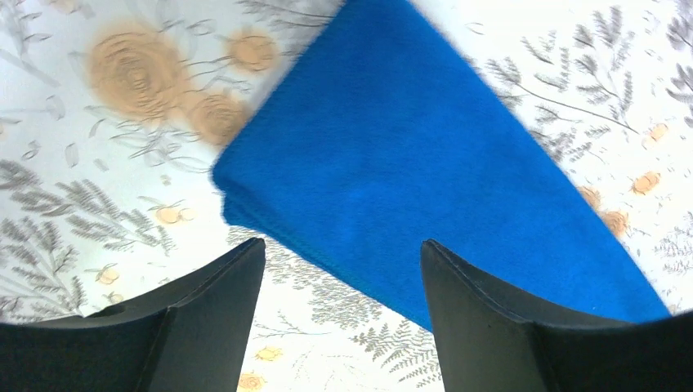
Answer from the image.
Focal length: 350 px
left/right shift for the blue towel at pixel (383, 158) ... 2.3 cm right
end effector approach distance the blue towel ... 6.8 cm
